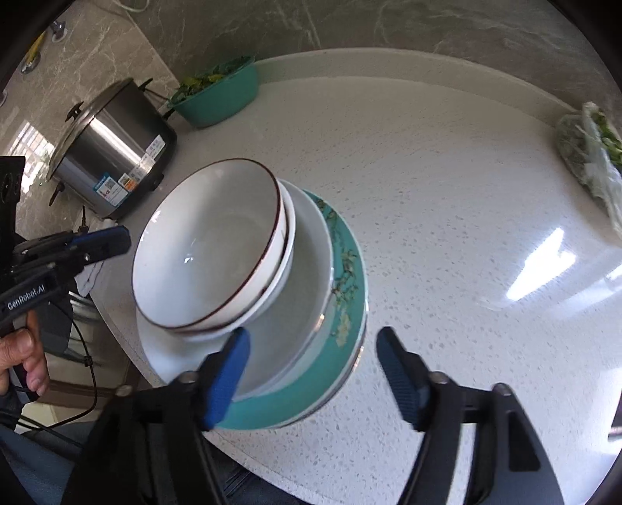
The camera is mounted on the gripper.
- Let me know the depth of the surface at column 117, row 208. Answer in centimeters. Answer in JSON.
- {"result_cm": 31.1}
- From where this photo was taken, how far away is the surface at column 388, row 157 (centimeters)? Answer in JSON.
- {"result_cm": 23.0}
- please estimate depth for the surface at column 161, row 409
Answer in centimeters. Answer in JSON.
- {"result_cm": 6.0}
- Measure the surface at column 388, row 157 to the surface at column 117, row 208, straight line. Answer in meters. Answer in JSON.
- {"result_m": 0.439}
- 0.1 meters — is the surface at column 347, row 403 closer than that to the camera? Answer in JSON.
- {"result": false}
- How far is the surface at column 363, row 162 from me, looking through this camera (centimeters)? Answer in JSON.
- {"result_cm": 23.5}
